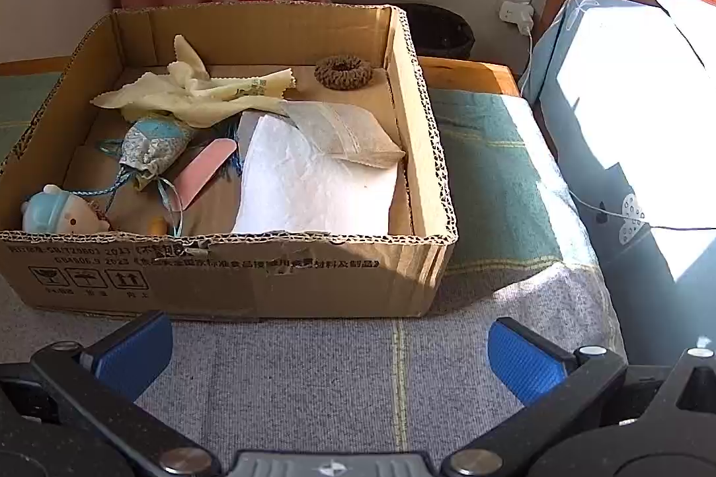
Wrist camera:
<question>As seen in the photo, which lies farther from the camera: the small doll @ (61, 211) or the yellow cloth @ (197, 92)?</question>
<answer>The yellow cloth.</answer>
<question>The beige pouch @ (349, 138) length? A rough figure will do.</question>
<answer>Roughly 0.08 meters.</answer>
<question>For the box @ (217, 273) and the blue sachet @ (154, 145), which is farther from the camera?</question>
<answer>The blue sachet.</answer>
<question>Can you measure the scrunchie @ (344, 73) to the blue sachet @ (154, 145)? A rough figure will do.</question>
<answer>Roughly 0.17 meters.</answer>
